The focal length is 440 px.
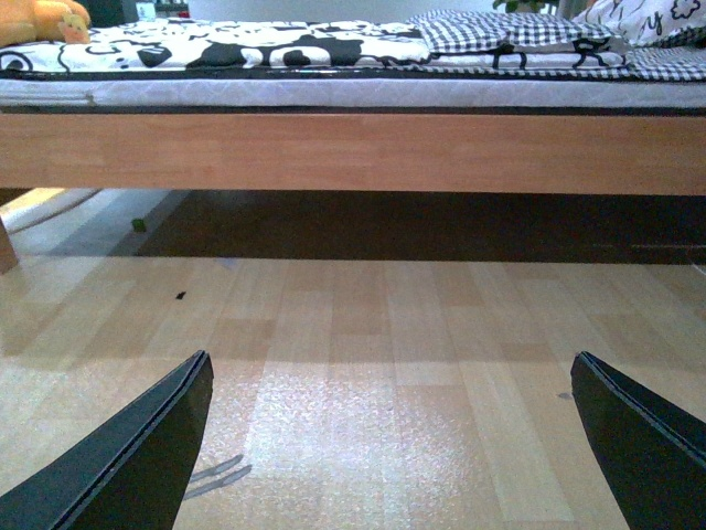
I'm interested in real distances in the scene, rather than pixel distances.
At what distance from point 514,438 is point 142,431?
77.3 cm

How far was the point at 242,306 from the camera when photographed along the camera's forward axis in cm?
106.8

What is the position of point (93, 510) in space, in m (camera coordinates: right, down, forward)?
(-0.038, 0.035, 0.063)

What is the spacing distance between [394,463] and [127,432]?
686 mm

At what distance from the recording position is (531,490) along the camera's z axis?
648 mm

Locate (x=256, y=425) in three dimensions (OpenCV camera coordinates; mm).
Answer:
(-169, 271, 765)

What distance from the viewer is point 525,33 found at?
934 millimetres

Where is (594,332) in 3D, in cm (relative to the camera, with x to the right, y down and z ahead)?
(54.2, 14.1, 98.3)

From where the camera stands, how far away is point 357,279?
3.835 ft

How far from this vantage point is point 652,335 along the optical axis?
3.186 feet

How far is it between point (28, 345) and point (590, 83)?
51.34 inches

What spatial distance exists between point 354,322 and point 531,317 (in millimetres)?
415

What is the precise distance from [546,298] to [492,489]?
58.0 centimetres

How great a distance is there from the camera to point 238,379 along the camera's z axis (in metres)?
0.864

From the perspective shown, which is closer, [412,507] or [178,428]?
[178,428]

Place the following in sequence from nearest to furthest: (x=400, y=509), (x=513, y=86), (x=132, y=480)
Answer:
(x=132, y=480) < (x=400, y=509) < (x=513, y=86)

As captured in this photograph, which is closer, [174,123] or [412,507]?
[412,507]

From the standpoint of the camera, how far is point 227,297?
109.8 centimetres

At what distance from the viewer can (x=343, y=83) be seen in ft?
2.921

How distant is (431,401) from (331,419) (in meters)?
0.191

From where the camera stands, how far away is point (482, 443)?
28.81 inches

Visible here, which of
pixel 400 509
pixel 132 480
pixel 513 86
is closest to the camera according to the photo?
pixel 132 480

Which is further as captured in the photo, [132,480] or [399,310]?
[399,310]
